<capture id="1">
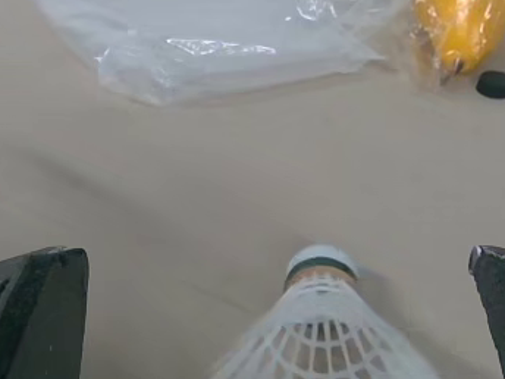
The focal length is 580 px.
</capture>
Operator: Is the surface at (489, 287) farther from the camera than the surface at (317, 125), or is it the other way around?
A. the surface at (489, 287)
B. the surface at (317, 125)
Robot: B
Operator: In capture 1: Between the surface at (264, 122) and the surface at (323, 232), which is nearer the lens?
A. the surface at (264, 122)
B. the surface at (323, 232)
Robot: B
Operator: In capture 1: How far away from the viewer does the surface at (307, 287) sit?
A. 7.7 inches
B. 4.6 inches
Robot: A
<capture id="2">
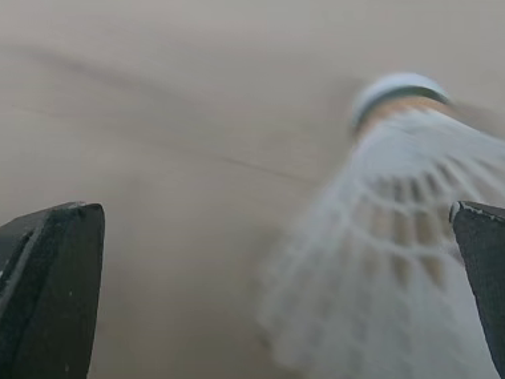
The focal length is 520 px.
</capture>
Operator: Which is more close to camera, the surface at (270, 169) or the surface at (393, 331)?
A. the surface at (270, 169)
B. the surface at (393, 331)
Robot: B
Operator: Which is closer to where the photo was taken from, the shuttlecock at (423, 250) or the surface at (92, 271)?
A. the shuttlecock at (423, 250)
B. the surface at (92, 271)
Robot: B
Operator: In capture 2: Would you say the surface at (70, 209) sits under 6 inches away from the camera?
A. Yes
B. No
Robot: A
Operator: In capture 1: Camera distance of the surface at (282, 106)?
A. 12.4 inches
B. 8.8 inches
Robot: A
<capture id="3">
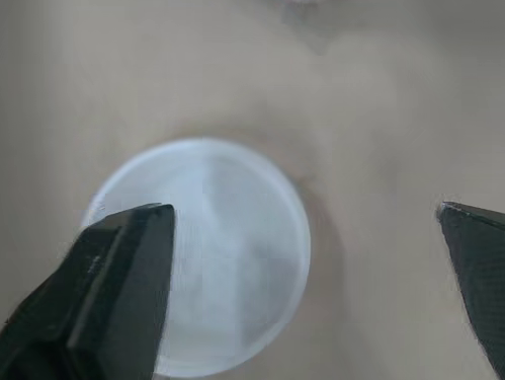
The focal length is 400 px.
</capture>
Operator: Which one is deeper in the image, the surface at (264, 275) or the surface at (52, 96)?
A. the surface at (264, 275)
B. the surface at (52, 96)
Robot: B
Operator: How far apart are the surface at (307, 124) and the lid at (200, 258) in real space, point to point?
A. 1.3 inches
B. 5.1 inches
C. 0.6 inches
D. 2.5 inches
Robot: D
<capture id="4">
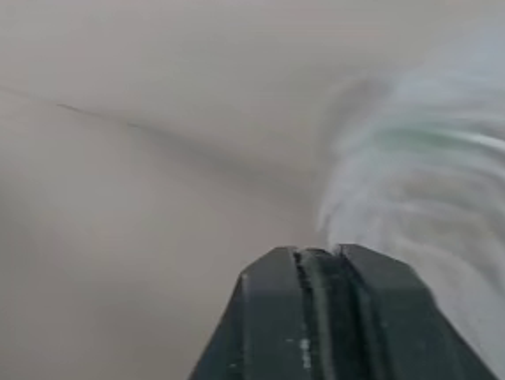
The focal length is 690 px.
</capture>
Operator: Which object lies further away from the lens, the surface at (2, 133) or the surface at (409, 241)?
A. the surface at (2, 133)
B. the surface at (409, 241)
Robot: A
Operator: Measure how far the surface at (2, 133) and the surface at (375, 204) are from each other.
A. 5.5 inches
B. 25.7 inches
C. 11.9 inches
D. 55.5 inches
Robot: A
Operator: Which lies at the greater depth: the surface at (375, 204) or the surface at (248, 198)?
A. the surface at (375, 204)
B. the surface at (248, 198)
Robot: B
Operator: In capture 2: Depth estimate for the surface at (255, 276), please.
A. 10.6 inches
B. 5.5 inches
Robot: B
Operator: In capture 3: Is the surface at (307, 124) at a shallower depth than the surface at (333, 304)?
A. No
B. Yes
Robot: A
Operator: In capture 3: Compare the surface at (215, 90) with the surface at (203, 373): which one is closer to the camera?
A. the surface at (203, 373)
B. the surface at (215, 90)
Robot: A
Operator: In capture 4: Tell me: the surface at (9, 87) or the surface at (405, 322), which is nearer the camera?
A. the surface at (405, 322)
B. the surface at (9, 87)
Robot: A
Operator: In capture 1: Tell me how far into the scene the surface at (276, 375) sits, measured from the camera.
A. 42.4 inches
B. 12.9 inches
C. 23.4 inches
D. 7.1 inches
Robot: D
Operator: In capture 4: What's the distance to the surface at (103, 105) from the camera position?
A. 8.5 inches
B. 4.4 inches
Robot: A
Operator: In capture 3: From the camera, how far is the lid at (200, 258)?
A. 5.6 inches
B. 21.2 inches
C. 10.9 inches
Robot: A
